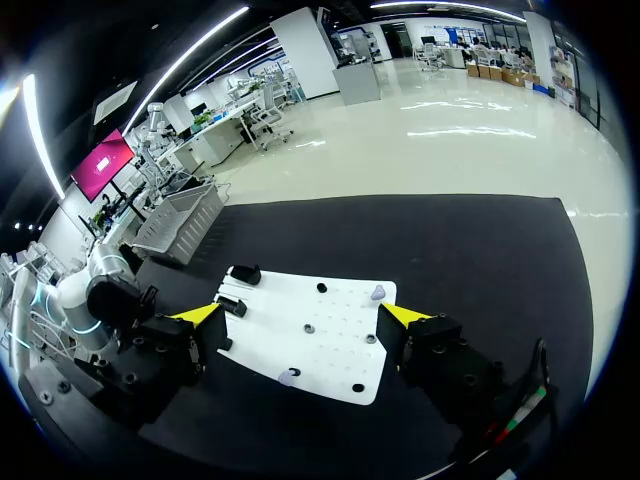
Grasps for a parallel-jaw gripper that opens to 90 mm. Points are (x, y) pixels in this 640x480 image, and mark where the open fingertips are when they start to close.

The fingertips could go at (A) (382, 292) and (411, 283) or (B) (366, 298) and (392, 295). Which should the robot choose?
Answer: B

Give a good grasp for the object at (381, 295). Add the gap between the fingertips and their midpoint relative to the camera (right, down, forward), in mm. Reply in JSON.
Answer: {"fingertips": [[364, 301], [393, 294]], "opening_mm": 38, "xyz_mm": [86, 79, 239]}

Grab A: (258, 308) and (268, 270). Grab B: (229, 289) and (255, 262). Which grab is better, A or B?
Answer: B

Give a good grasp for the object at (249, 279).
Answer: [[242, 295], [255, 261]]

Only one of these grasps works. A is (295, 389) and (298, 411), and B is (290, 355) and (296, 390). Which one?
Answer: B

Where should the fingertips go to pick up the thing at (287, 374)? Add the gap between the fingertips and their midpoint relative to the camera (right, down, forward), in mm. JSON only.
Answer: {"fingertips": [[291, 388], [292, 357]], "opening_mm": 43, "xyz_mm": [-20, 170, 217]}

